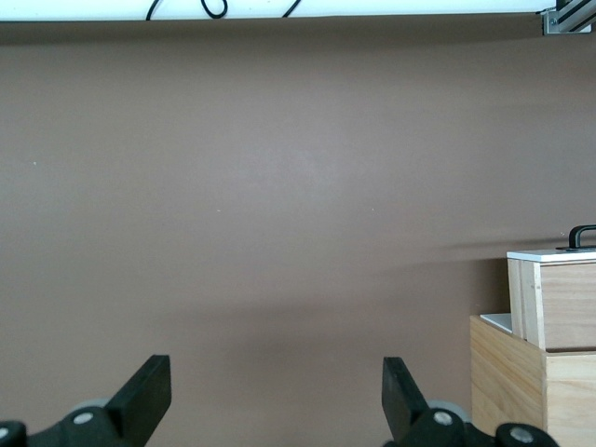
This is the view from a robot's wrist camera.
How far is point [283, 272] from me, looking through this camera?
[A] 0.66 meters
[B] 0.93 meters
A
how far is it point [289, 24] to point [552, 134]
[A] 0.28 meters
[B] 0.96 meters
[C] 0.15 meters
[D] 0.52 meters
D
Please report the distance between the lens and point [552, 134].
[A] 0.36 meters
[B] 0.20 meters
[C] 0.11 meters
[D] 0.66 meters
D
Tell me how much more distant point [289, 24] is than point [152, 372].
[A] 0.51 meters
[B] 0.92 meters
A
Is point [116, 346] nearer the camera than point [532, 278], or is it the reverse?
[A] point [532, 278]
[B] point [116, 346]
A
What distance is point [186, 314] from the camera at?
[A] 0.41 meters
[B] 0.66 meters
B
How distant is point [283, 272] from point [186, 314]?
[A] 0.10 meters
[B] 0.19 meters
B
